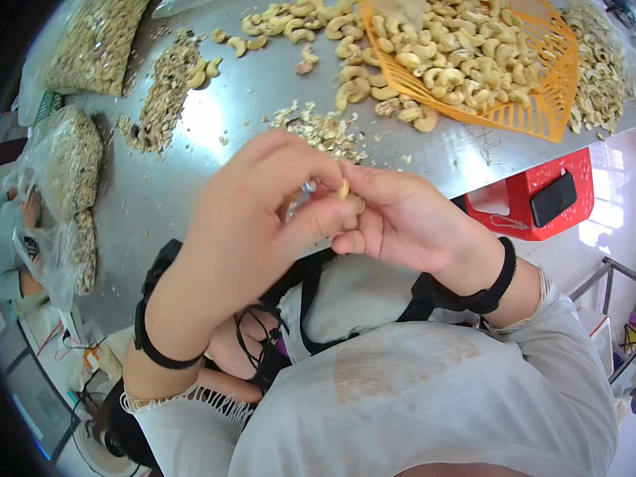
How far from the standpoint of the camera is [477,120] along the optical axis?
0.461 feet

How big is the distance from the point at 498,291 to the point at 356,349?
0.141 m

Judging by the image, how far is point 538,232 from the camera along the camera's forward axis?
1.266 feet

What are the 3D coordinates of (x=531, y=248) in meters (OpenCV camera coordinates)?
(1.086, 0.050, 0.902)

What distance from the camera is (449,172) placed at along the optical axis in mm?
203

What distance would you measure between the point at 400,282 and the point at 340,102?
198 mm

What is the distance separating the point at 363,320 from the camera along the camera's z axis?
254mm

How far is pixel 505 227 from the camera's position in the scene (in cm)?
48.9

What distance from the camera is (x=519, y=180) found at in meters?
0.385

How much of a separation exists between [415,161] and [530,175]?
15.62 inches

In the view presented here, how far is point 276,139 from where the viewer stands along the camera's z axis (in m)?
0.119

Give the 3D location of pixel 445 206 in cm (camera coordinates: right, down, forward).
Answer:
(8.5, -2.2, 14.7)

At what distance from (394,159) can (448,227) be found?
9.1 cm

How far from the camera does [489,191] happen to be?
858 millimetres

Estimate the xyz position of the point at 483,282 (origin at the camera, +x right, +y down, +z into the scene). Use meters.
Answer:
(0.135, 0.037, 0.165)

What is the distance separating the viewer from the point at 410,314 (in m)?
0.245
